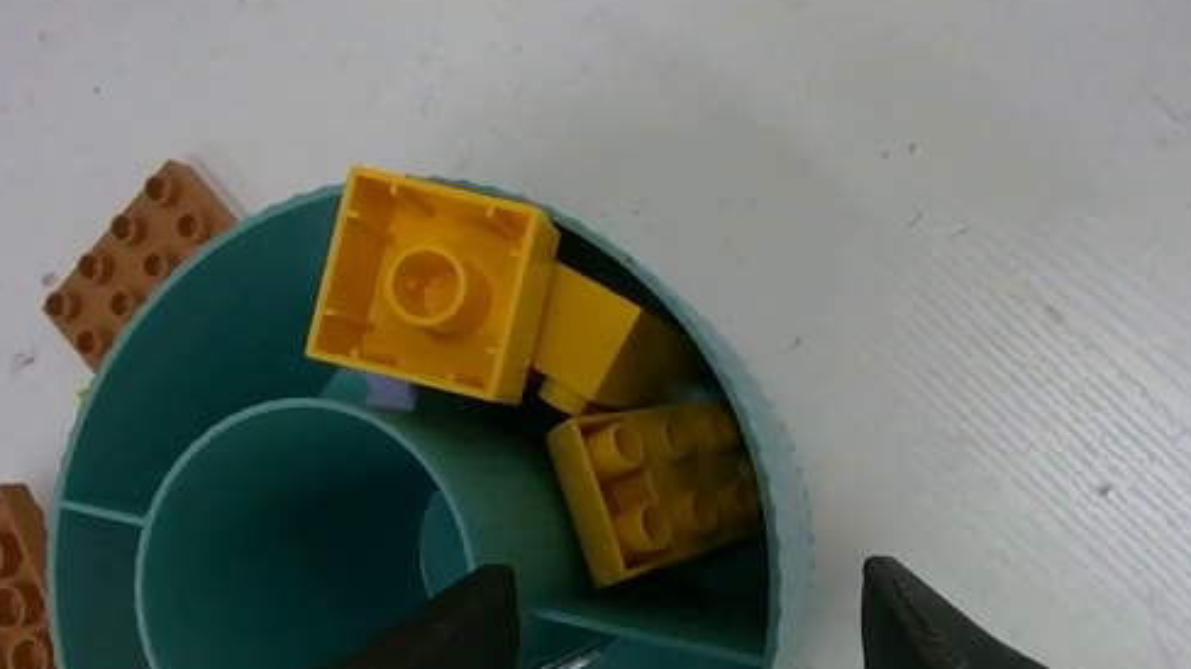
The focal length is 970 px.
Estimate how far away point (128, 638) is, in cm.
20.2
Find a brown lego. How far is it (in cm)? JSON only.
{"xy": [176, 213], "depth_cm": 28.8}
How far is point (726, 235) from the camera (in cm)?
26.4
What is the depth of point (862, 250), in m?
0.257
